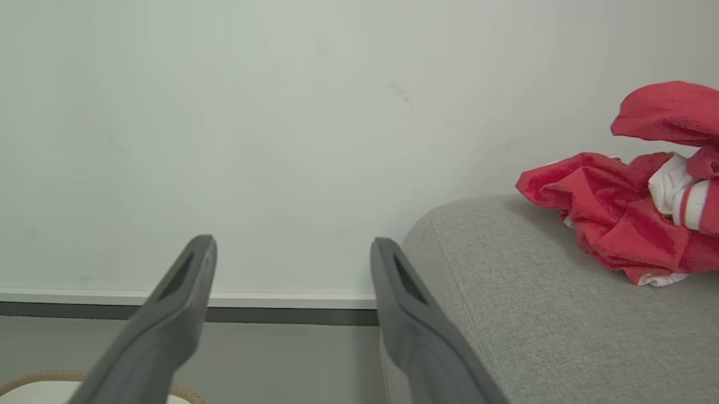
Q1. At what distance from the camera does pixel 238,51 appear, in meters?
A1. 0.513m

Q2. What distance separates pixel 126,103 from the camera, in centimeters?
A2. 52.7cm

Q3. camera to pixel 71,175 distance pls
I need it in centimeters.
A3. 56.7cm

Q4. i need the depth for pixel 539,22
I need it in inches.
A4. 20.9in

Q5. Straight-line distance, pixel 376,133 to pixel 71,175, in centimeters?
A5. 49.0cm

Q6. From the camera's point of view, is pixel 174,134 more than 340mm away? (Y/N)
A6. Y

